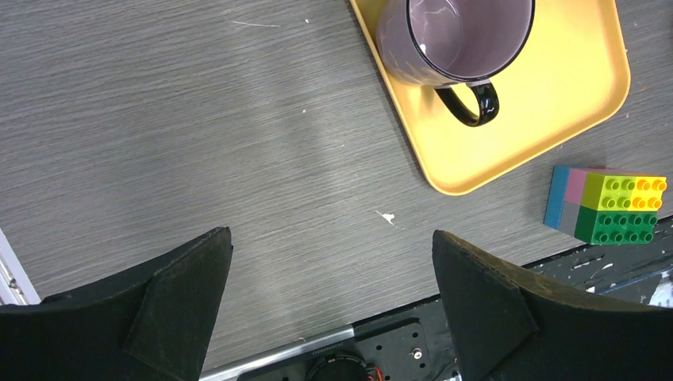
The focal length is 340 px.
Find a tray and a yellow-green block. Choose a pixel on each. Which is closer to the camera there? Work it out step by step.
Tray: pixel (562, 86), depth ≈ 32.8 cm
Yellow-green block: pixel (609, 188), depth ≈ 29.4 cm
Depths: 29.4 < 32.8
Answer: yellow-green block
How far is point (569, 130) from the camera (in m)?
0.337
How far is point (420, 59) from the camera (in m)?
0.217
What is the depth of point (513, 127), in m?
0.329
